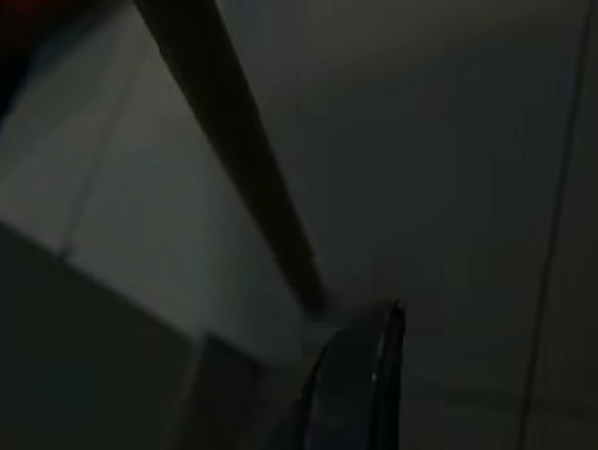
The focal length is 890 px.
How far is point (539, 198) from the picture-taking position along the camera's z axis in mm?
803

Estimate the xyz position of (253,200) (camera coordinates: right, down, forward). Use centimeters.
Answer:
(-3.0, -1.7, 64.6)

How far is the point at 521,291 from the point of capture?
0.78 m

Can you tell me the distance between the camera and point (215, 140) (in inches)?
23.02

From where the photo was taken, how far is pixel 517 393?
0.74 metres

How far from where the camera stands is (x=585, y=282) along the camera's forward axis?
0.75 meters

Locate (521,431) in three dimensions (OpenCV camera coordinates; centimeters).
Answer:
(18.5, 17.2, 72.2)

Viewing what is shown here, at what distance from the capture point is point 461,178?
0.85m

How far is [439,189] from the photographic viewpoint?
33.56 inches

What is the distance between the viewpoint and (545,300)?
0.76 metres

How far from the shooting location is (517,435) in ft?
2.36
